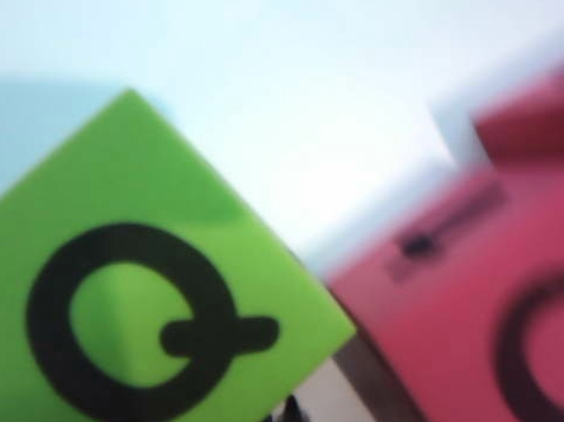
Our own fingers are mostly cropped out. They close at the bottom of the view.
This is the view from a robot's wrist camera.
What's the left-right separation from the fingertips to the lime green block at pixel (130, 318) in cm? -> Roughly 2.0 centimetres to the left.
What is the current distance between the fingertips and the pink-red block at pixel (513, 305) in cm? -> Looks like 4.6 centimetres.
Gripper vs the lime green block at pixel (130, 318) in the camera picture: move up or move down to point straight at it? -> It's up.
